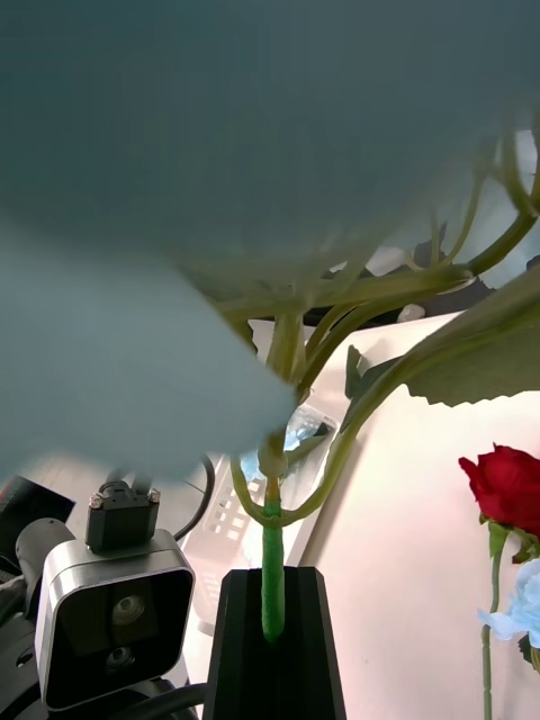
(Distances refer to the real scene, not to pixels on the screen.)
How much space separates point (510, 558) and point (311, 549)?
1.095ft

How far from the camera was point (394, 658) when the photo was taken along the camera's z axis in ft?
1.431

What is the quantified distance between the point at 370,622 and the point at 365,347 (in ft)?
1.453

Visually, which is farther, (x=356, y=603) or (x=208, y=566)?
(x=208, y=566)

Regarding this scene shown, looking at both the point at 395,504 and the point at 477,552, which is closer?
the point at 477,552

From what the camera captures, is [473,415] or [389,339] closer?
[473,415]

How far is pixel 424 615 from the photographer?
428 mm

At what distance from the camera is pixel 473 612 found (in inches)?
15.13

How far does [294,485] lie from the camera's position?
0.776m

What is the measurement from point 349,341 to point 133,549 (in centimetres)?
74.6

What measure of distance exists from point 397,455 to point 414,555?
0.438 ft

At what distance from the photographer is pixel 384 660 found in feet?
1.463

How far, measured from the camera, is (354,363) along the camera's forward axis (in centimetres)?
73.7

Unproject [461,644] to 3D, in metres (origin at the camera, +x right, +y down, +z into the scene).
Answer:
(0.172, 0.246, 0.381)

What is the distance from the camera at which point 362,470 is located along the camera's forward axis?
628 millimetres

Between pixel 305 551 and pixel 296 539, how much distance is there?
5.3 centimetres

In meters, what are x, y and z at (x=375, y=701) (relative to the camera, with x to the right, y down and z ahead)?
(0.110, 0.338, 0.434)

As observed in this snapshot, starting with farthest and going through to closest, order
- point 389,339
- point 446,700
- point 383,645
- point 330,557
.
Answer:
point 389,339, point 330,557, point 383,645, point 446,700

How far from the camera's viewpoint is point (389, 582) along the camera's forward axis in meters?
0.488

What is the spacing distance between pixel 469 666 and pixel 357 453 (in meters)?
0.318

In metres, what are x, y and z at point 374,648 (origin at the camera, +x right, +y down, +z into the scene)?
(0.117, 0.305, 0.465)

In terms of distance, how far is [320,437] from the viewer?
0.742 metres

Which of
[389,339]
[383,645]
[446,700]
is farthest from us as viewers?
[389,339]
